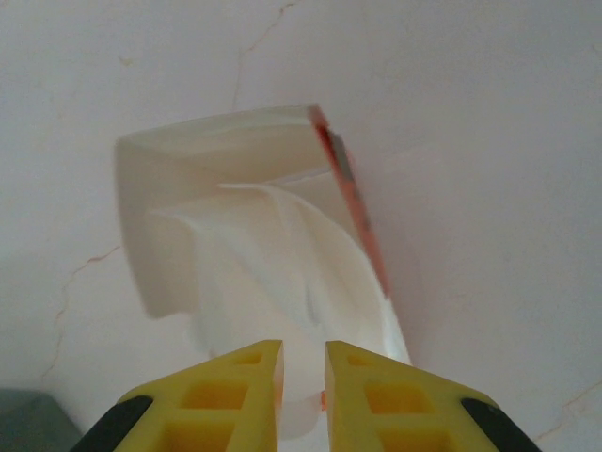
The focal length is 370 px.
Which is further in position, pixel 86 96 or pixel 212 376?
pixel 86 96

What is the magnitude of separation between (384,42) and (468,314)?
0.531ft

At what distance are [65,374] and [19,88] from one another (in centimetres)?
18.3

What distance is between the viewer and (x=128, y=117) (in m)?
0.23

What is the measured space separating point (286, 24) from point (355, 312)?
172 millimetres

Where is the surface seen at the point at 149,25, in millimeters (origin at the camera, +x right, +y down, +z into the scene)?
(-93, -124, 227)

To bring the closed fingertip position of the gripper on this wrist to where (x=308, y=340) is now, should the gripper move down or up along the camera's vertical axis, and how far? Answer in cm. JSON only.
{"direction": "down", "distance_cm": 3.2}

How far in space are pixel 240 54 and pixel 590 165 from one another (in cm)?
20.7

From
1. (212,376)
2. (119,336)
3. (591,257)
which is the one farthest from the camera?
(119,336)

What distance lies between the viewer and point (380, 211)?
8.27 inches

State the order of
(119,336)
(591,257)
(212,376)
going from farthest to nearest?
(119,336) → (591,257) → (212,376)

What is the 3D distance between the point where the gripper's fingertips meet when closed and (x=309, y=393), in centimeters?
13.2

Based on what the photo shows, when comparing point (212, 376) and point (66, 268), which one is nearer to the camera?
point (212, 376)

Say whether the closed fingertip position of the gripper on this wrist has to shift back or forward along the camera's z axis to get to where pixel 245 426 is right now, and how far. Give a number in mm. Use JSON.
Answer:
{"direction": "back", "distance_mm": 38}

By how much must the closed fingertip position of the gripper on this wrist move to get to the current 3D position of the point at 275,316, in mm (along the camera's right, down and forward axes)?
(-15, 19, 119)

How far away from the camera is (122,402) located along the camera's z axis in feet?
0.20

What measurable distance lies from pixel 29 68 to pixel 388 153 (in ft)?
0.76

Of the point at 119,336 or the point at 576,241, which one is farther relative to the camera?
the point at 119,336

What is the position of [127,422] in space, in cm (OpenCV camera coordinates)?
(-2.6, 3.0, 5.6)

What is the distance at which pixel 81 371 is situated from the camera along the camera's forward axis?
8.85 inches

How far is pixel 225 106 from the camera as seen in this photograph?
0.22 m

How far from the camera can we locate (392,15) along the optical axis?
0.21m

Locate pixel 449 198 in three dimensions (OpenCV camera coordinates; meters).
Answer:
(0.084, -0.016, 0.207)

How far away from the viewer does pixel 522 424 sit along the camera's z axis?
0.20 metres

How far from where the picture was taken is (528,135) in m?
0.20

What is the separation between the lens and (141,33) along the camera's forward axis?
22.7 centimetres

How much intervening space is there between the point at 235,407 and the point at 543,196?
20.3 cm
